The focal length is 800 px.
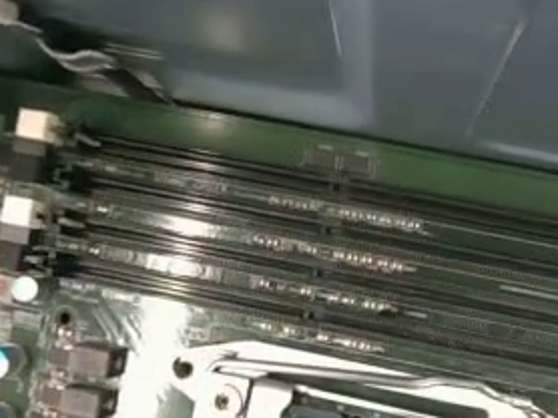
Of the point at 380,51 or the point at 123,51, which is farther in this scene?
the point at 123,51

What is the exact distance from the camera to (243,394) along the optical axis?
184mm

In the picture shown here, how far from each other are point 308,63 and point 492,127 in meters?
0.043

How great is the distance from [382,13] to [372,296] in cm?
8.4

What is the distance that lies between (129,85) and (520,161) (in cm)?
9.5

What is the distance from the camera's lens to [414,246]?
188 millimetres

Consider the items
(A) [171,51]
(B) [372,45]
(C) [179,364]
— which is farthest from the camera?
(C) [179,364]

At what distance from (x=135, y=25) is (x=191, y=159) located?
47 mm

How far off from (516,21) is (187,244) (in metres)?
0.106

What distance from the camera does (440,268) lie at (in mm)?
186

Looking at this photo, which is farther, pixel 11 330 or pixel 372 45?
pixel 11 330

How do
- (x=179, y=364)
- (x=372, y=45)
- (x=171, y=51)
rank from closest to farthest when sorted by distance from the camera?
1. (x=372, y=45)
2. (x=171, y=51)
3. (x=179, y=364)

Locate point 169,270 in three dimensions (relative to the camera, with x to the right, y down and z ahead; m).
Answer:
(-0.026, 0.015, 0.195)

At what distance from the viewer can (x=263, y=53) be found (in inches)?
6.17

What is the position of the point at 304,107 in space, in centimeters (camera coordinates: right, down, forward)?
(0.6, -2.3, 18.7)

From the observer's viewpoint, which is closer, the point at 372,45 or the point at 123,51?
the point at 372,45

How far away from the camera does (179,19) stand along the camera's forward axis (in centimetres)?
14.8

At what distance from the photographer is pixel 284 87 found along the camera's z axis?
17.7 centimetres

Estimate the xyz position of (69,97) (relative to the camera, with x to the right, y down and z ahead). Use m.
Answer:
(-0.052, -0.027, 0.204)

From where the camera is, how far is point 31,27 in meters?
0.169

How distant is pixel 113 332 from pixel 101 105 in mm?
56

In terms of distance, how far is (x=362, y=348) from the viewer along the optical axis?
7.34 inches

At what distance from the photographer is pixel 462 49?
0.126 m
